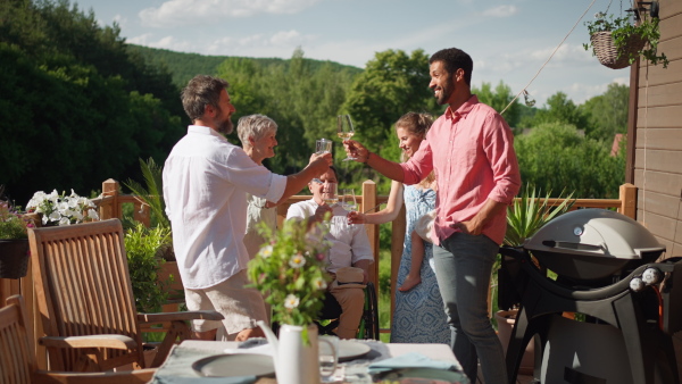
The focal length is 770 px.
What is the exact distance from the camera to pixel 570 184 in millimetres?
47469

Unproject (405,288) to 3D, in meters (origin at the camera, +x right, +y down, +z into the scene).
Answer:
(0.34, 0.51, 4.10)

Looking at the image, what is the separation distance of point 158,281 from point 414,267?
1613 millimetres

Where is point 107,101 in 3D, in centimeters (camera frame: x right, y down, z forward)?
(-1291, -500, 4262)

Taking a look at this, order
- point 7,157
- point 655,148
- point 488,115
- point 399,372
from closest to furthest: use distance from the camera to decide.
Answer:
point 399,372 < point 488,115 < point 655,148 < point 7,157

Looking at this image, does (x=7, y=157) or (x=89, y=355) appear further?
(x=7, y=157)

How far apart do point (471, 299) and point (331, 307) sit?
1.10 m

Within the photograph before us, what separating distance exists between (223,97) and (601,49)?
2.60 meters

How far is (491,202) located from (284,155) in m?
73.6

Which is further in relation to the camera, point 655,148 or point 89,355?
point 655,148

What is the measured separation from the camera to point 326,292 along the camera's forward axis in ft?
13.8

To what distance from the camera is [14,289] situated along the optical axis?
11.6 ft

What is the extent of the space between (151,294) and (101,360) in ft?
5.20

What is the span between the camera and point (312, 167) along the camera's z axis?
3244 mm

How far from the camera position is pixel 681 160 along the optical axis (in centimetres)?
446

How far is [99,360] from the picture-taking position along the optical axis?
2824mm

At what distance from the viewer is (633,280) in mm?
3283

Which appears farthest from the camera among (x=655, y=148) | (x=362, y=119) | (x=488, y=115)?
(x=362, y=119)

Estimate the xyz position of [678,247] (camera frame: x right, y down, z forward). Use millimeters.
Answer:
(1924, 315, 4402)

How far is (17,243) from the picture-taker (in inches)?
127

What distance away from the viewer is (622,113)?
2500 inches

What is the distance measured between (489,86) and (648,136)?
7257cm

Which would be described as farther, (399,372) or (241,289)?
(241,289)
